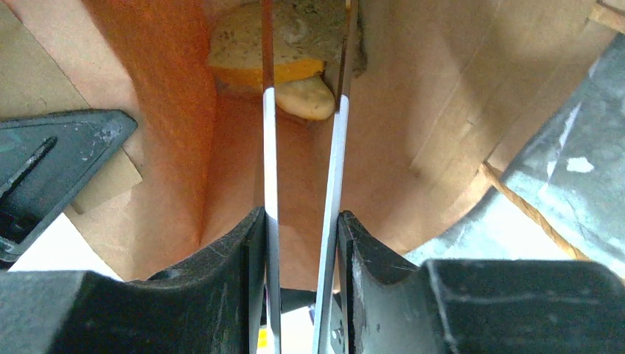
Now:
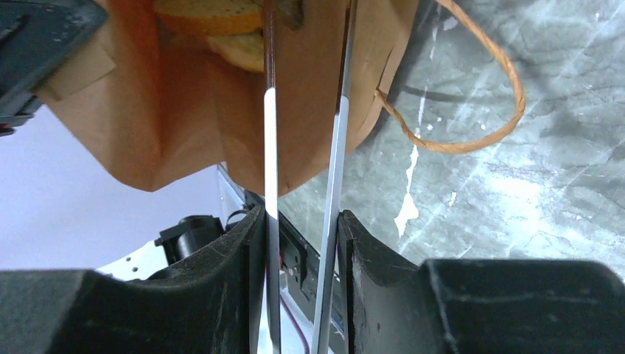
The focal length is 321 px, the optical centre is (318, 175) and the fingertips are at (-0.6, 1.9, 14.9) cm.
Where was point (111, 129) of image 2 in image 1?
[135, 239]
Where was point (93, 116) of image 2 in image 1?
[115, 229]
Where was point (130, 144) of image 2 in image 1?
[157, 247]
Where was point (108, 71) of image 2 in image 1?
[135, 183]
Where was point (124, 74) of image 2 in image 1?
[153, 183]
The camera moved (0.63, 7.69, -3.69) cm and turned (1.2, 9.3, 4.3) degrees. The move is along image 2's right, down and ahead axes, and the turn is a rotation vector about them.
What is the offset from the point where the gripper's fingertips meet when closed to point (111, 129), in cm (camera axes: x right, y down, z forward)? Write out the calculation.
Match in image 1: (135, 239)
Lens distortion: small
Corrected for the turn = (135, 239) rotated by (-1.2, -9.3, -4.3) degrees = (64, 271)
Disparity in y = 271 - 129 = 142 px
Pixels from centre = 271 - 175 = 96 px
Depth = (focal length * move down - pixels from centre * move ahead) / disparity = (321 * 7.69 - 96 * (-3.69)) / 142 = (2468.49 - (-354.24)) / 142 = 2822.73 / 142 = 19.9 cm
Right of the camera ≈ -13.0 cm
Down from the camera ≈ -2.9 cm
Offset = (right, down, depth) - fingertips = (-13.0, -2.9, 19.9) - (-0.6, 1.9, 14.9) = (-12.4, -4.8, 5.0) cm
Between the fingers? no
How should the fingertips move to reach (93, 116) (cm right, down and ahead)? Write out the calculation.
Match in image 1: (115, 229)
Lens distortion: small
Corrected for the turn = (115, 229) rotated by (-1.2, -9.3, -4.3) degrees = (38, 263)
Disparity in y = 263 - 116 = 147 px
Pixels from centre = 263 - 175 = 88 px
Depth = (focal length * move down - pixels from centre * move ahead) / disparity = (321 * 7.69 - 88 * (-3.69)) / 147 = (2468.49 - (-324.72)) / 147 = 2793.21 / 147 = 19.0 cm
Right of the camera ≈ -13.5 cm
Down from the camera ≈ -3.5 cm
Offset = (right, down, depth) - fingertips = (-13.5, -3.5, 19.0) - (-0.6, 1.9, 14.9) = (-12.9, -5.4, 4.1) cm
Between the fingers? no
